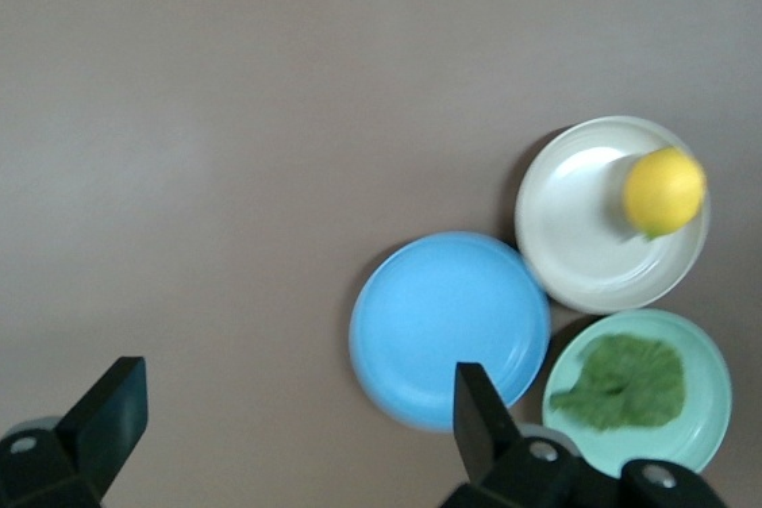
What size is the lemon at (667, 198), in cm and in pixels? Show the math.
Real size ~ 7.3 cm
Opposite edges: (639, 161), (688, 224)
Apparent size = sqrt((688 - 639)**2 + (224 - 161)**2) = 80 px
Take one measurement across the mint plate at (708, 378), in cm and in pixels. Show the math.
Real size ~ 19.6 cm
Opposite edges: (545, 392), (731, 392)
Apparent size = 731 - 545 = 186 px
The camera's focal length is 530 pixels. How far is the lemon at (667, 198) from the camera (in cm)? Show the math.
Depth = focal length * real size / apparent size = 530 * 7.3 / 80 = 48.4 cm
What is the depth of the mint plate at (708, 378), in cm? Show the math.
Depth = focal length * real size / apparent size = 530 * 19.6 / 186 = 55.8 cm
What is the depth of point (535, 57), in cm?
54.0
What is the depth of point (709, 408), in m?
0.545
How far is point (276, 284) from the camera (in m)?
0.538
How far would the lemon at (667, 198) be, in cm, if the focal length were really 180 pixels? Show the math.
Depth = focal length * real size / apparent size = 180 * 7.3 / 80 = 16.4 cm
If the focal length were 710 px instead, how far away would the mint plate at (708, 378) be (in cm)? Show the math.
Depth = focal length * real size / apparent size = 710 * 19.6 / 186 = 74.8 cm
